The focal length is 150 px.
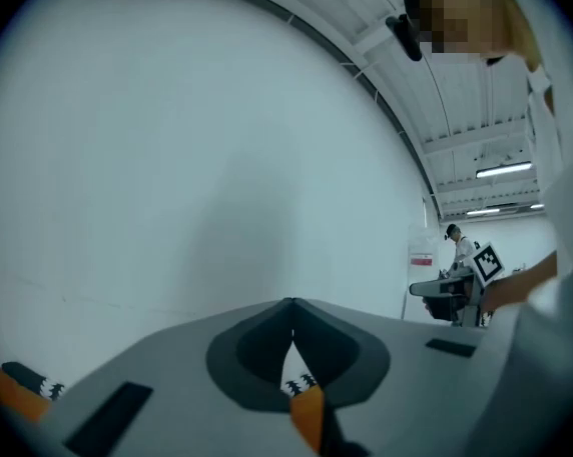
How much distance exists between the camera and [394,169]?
1.111m

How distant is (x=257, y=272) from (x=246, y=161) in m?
0.302

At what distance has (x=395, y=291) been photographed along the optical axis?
0.901 metres

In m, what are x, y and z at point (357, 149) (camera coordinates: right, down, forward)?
(0.395, -0.443, 0.737)

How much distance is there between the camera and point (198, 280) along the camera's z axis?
0.304 meters

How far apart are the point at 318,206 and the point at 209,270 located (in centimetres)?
39.0

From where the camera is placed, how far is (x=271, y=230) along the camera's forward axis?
1.364 feet

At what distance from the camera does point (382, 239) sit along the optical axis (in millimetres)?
802

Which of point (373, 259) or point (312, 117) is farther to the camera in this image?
point (373, 259)

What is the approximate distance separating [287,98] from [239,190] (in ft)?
1.492

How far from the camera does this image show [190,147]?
0.308 metres

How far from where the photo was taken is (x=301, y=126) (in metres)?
0.512

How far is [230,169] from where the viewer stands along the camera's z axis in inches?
14.30

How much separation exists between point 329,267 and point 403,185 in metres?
1.348

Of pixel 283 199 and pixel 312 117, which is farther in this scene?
pixel 312 117

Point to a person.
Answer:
[461, 248]

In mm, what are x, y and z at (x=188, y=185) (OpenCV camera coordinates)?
(-225, -98, 306)

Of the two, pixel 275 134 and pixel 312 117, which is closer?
pixel 275 134
